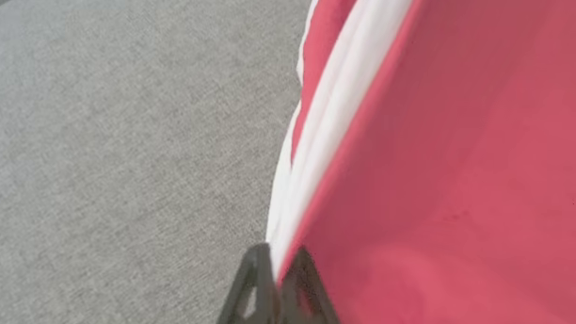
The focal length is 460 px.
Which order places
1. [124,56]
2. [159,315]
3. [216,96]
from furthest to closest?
[124,56] → [216,96] → [159,315]

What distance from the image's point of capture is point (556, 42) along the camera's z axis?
0.174 meters

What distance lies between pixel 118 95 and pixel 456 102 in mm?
143

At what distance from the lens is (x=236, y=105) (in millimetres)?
197

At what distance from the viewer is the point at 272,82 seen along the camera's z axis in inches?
7.94

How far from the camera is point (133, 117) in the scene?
0.660 feet

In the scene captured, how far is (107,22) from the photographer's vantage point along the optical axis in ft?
0.814

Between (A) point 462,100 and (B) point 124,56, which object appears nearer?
(A) point 462,100

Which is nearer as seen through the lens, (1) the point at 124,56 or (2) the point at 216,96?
(2) the point at 216,96

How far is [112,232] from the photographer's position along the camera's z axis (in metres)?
0.169

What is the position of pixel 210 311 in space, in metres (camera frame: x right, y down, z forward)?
(-0.026, 0.049, 0.148)

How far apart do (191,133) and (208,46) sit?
5.1cm

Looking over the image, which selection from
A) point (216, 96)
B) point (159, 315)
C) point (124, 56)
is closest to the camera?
point (159, 315)

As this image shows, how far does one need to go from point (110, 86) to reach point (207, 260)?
10.5 cm

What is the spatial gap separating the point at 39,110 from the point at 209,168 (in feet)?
0.313

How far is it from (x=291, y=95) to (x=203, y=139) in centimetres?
4.1

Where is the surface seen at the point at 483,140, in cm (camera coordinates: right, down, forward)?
(6.4, -0.7, 15.5)

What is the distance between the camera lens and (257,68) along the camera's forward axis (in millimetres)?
208

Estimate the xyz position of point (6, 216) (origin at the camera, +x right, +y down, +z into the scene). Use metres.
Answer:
(-0.114, 0.022, 0.181)

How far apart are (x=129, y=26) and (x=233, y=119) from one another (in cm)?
9.2

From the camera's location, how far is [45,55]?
0.789ft

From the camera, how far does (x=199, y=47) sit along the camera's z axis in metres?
0.222
